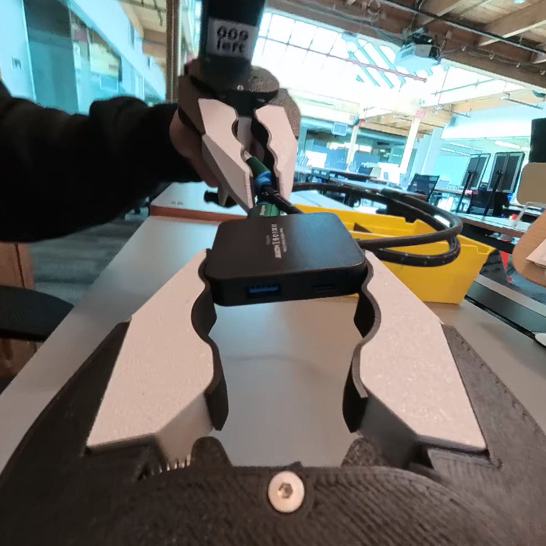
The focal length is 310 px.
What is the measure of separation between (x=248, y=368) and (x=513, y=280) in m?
4.142

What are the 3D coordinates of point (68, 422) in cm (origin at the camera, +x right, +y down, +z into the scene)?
(-4.2, 3.1, 6.5)

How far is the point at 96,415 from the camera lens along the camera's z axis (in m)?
0.066

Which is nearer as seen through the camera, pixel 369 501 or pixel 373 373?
pixel 369 501

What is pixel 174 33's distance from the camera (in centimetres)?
444.8

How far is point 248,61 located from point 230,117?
0.084m

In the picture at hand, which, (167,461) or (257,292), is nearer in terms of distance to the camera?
(167,461)

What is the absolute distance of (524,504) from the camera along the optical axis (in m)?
0.049

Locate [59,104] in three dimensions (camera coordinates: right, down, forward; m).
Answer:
(-3.127, -2.469, 4.715)

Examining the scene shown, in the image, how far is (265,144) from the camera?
0.756ft

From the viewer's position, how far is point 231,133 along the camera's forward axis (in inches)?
8.31

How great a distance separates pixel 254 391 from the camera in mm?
251

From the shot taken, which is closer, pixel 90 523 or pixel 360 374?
pixel 90 523

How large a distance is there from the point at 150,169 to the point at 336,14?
596.6cm

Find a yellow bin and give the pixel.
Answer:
(434,273)

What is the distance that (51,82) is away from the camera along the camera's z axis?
4625mm

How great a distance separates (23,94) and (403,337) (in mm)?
5872

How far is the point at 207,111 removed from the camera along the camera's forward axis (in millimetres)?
220

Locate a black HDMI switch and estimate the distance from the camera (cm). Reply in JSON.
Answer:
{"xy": [286, 256], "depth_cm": 11.8}
